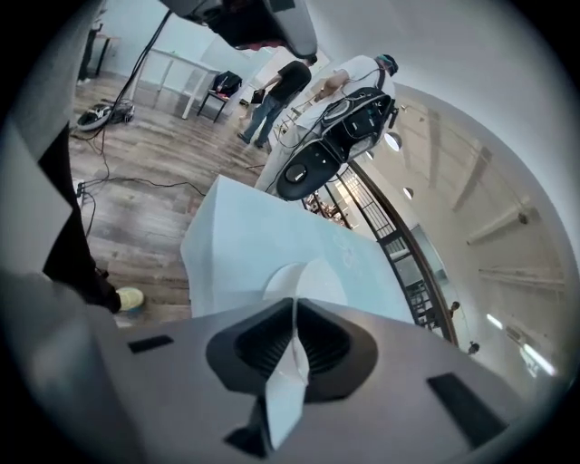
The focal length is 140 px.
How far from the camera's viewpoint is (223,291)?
0.368 feet

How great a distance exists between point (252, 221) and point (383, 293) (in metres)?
0.506

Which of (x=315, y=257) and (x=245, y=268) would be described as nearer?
(x=245, y=268)

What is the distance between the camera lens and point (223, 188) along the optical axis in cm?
17.9

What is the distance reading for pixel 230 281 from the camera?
0.401 feet

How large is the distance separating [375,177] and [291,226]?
7870 mm

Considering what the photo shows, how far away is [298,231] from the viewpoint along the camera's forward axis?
0.256 m

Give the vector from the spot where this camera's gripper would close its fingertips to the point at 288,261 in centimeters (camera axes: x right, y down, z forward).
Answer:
(-0.2, -0.7, 8.5)

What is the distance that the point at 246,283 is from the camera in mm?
132

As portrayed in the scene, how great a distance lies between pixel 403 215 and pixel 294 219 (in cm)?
731.4

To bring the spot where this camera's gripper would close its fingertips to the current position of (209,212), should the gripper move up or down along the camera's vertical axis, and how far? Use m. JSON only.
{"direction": "up", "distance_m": 0.075}

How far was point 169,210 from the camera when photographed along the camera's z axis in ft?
2.438

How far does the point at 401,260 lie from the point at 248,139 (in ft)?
24.498

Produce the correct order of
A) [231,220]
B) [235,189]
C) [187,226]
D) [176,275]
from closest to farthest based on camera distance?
[231,220] → [235,189] → [176,275] → [187,226]

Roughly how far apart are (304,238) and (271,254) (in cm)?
9.4

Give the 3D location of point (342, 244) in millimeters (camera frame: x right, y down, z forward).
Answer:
(134, 43, 377)

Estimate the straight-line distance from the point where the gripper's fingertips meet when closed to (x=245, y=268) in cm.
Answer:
5.9

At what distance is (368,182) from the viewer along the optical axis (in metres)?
1.137

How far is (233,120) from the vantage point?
2324 mm

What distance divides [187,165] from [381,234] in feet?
24.387

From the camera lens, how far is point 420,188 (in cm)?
456.7

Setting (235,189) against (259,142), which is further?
(259,142)

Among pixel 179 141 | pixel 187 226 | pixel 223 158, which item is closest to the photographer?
pixel 187 226

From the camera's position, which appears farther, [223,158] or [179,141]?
[223,158]

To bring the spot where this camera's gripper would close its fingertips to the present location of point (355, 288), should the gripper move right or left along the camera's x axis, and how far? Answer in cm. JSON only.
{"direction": "right", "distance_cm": 14.9}

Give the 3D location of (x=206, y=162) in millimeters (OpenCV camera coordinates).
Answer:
(-942, -706, 1214)

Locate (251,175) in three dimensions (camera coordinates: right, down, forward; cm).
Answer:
(-57.0, -70.5, 167.2)
